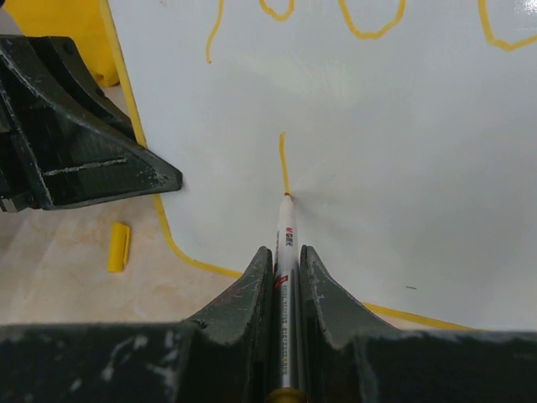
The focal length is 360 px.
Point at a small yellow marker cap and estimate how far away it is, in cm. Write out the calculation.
Position in the image: (120, 228)
Edge pixels: (116, 272), (122, 223)
Size in pixels = √((122 − 116)² + (272 − 223)²) = 49 px
Actual size ≈ 4.1 cm
Depth = focal length × actual size ÷ size in pixels = 360 × 4.1 ÷ 49 = 30.1 cm
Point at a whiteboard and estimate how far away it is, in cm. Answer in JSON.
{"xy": [466, 119], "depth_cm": 15.4}
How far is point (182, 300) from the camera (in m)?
0.29
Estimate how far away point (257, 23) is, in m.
0.16
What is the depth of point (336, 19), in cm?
15.1
